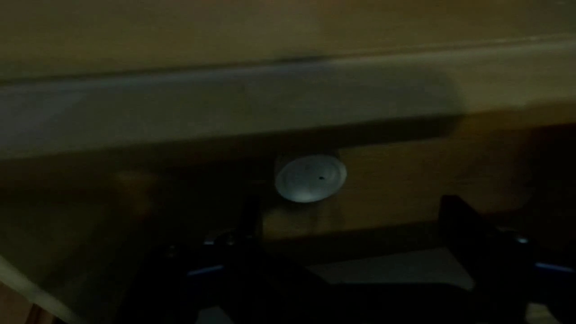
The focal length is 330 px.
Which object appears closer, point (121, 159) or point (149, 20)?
point (121, 159)

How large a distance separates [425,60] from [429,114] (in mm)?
25

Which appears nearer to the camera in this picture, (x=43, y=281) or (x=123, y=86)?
(x=123, y=86)

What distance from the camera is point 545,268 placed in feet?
0.360

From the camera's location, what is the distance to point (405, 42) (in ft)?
0.395

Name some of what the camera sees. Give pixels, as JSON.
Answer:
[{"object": "white container", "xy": [310, 178]}]

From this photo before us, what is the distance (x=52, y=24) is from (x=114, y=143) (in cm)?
7.0

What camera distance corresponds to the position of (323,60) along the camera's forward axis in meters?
0.113

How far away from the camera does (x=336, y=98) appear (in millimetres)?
104

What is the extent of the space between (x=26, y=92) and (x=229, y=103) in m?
0.061

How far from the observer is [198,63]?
0.111 m

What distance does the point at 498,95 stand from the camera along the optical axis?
10.7 centimetres

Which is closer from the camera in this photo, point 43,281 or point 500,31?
point 500,31

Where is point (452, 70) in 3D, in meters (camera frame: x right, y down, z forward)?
(0.055, -0.032, 0.112)

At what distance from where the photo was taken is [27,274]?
0.564 ft

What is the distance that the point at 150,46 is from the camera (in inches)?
4.54

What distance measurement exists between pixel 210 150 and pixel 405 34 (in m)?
0.084

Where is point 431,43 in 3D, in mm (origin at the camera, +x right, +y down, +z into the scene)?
(52, -44, 120)
